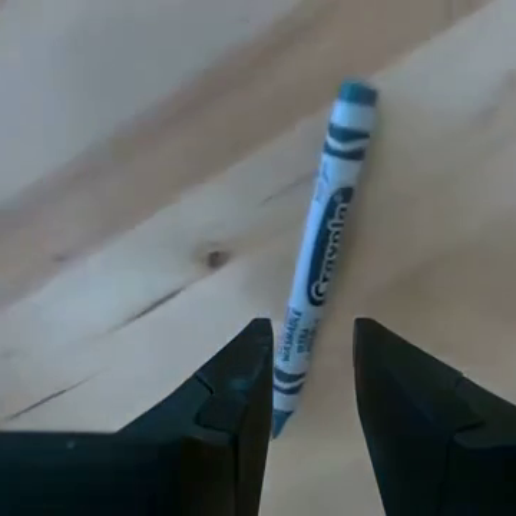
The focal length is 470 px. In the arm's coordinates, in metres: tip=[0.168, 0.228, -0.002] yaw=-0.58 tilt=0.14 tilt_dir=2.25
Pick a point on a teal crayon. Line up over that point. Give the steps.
Teal crayon: at (324, 245)
Where the gripper would land: (319, 335)
Offset right in the picture ~ 0.000 m
Offset up in the picture ~ 0.023 m
Picture right, in the arm's axes = (cos(yaw), sin(yaw)) = (cos(-0.58), sin(-0.58)) = (0.836, -0.548)
Picture up, in the arm's axes = (-sin(yaw), cos(yaw)) = (0.548, 0.836)
Move = offset right * picture right + offset up * picture up = 0.000 * (0.836, -0.548) + 0.023 * (0.548, 0.836) = (0.013, 0.019) m
New position = tip + move = (0.168, 0.228) + (0.013, 0.019) = (0.181, 0.247) m
Length of the move = sqrt(0.013**2 + 0.019**2) = 0.023 m
Lined up already (within 0.02 m)? 0.023 >= 0.02, so no
